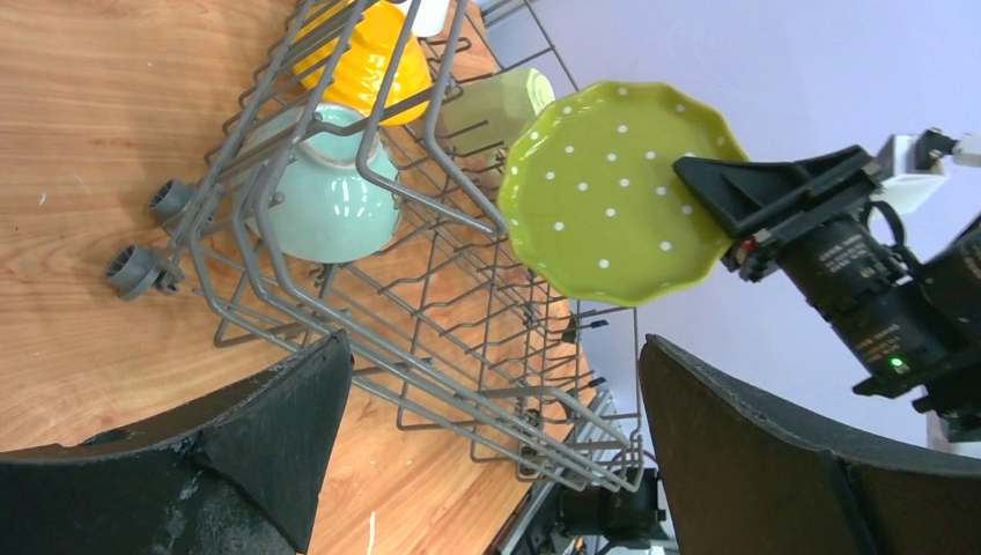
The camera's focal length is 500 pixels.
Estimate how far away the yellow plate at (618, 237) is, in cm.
41.1
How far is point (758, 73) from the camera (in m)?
0.74
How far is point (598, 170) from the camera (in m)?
0.41
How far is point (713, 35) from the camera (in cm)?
75.7
